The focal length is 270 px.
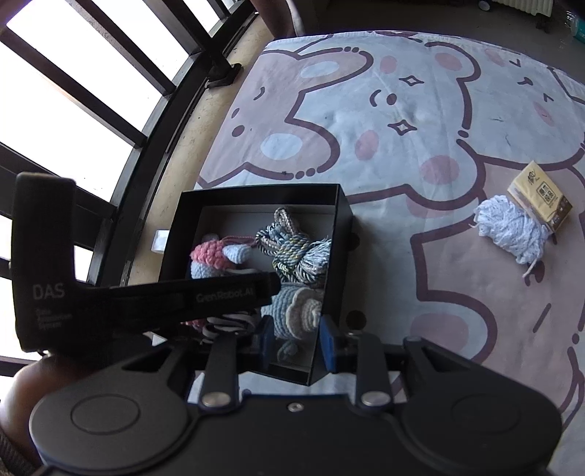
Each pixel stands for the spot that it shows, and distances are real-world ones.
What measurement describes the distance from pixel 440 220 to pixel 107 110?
1.603 feet

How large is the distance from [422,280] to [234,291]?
19.2cm

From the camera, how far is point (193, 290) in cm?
11.7

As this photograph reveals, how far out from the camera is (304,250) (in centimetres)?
26.2

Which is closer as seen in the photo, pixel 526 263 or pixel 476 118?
pixel 526 263

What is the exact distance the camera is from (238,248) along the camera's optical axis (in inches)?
10.82

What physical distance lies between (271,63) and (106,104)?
308 mm

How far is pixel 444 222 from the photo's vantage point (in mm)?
253

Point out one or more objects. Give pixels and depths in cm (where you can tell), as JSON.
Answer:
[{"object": "white yarn ball", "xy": [512, 227], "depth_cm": 19.4}, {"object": "toy", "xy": [293, 308], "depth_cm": 22.0}, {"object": "yellow tissue pack", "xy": [541, 194]}, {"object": "doll", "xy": [210, 255], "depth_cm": 28.0}, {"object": "bear-print rug", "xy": [402, 110], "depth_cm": 30.3}]

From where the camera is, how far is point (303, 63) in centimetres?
38.8

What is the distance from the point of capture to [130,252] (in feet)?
1.49

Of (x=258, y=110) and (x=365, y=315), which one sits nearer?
(x=365, y=315)

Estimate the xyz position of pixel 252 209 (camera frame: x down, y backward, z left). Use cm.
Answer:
(-5.4, -32.1, 5.6)

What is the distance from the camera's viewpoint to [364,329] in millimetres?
255

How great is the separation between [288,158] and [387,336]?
0.807ft

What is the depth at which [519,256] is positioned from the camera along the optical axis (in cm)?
20.7

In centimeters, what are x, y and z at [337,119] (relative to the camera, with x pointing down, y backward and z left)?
(-18.1, -33.2, -5.2)

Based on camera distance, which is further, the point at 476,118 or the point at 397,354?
the point at 476,118
